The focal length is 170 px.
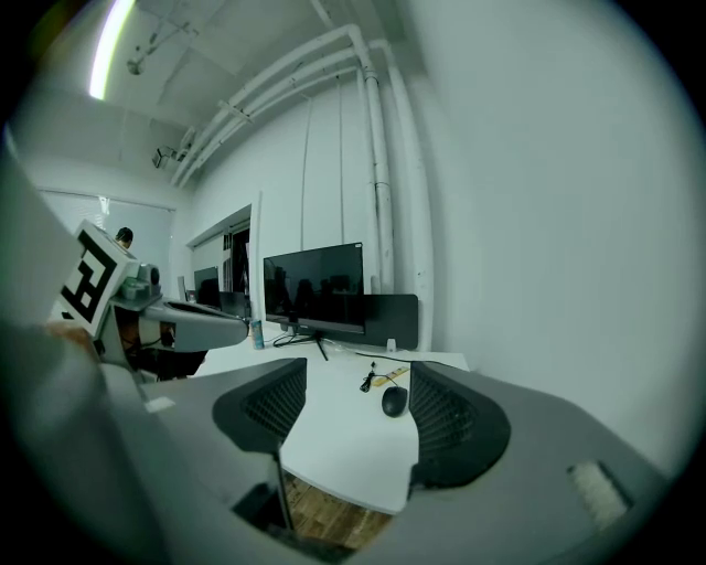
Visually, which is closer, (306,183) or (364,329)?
(364,329)

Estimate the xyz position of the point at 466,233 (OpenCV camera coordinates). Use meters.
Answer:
(0.497, -0.208, 0.657)

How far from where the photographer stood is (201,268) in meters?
2.02

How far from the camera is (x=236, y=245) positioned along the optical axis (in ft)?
5.71

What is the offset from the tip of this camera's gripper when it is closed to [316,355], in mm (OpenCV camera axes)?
(-162, 272, 558)

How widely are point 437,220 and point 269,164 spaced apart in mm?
1402

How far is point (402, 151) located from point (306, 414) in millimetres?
1160

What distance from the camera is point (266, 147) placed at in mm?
1208

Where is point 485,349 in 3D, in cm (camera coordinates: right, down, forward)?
(60.4, 32.4, 62.5)

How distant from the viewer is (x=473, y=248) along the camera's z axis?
646 mm

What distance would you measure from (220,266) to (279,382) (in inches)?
94.05

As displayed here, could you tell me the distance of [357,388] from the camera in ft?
1.44

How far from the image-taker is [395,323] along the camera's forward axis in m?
0.67

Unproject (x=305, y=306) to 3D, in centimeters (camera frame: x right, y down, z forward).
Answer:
(-23.1, 12.2, 73.9)

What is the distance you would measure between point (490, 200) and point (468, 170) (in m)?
0.18

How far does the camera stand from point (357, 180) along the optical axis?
2.832 feet

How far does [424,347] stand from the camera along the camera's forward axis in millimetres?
650

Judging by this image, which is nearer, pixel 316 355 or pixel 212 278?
pixel 316 355

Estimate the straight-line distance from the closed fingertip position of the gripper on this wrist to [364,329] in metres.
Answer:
0.53

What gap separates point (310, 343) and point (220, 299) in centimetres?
88.0

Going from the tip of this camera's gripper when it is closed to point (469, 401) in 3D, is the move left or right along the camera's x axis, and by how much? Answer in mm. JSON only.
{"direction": "right", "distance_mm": 46}

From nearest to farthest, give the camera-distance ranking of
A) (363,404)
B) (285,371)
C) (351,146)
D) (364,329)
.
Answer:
(285,371) < (363,404) < (364,329) < (351,146)

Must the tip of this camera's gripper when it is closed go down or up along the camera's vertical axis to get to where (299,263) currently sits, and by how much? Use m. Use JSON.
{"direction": "up", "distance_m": 0.129}

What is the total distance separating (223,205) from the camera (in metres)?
1.49

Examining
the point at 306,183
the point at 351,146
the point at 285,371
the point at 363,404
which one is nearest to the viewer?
the point at 285,371

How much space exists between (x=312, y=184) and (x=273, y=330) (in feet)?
3.25

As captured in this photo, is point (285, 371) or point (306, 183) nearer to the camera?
point (285, 371)
